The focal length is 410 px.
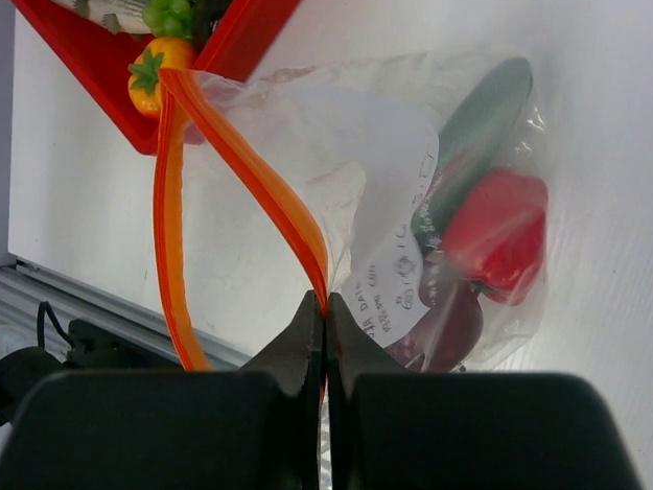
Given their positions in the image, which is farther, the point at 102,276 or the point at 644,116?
the point at 102,276

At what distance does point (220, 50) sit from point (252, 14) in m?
0.038

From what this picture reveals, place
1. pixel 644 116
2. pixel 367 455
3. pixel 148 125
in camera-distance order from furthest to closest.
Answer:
1. pixel 148 125
2. pixel 644 116
3. pixel 367 455

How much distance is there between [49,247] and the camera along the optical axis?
570 millimetres

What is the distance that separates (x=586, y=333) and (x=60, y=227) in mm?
622

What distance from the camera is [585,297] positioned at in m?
0.310

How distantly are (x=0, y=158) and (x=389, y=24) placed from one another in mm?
585

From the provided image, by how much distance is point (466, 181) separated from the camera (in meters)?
0.307

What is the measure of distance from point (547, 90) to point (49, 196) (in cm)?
60.4

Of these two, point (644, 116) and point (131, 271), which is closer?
point (644, 116)

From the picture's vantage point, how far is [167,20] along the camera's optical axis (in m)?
0.386

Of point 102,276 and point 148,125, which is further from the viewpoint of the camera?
point 102,276

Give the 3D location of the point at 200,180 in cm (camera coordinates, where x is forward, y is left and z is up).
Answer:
(44.7, 13.8, 7.1)

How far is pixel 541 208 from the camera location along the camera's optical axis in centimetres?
29.7

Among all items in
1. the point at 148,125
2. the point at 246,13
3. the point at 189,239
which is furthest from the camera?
the point at 189,239

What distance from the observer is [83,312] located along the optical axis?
551 mm

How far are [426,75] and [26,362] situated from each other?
476 millimetres

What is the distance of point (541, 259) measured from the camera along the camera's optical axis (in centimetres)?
30.1

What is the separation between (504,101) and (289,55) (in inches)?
7.94

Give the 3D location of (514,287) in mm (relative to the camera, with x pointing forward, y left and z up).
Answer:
(298, -138, -31)

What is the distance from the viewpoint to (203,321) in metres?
0.467

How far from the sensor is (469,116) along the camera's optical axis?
317 mm

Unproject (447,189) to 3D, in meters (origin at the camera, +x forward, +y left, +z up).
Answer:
(0.308, -0.091, 0.042)
